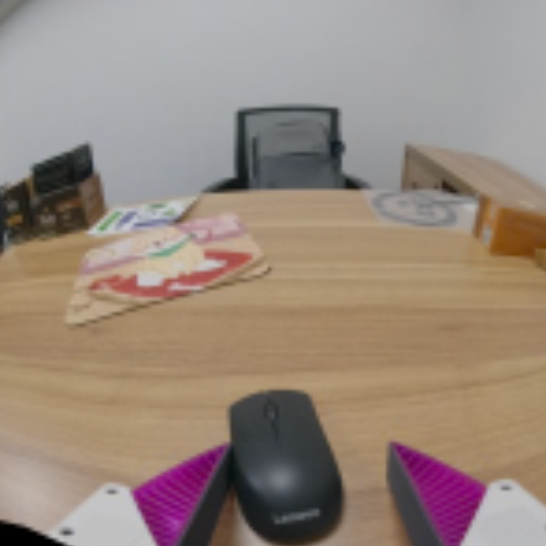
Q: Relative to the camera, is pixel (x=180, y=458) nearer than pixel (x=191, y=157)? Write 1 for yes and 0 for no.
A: 1
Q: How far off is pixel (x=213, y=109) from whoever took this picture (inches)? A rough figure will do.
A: 62
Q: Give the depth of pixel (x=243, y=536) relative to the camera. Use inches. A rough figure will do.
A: 5
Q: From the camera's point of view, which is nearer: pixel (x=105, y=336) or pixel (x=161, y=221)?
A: pixel (x=105, y=336)
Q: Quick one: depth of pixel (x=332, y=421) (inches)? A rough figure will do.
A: 8
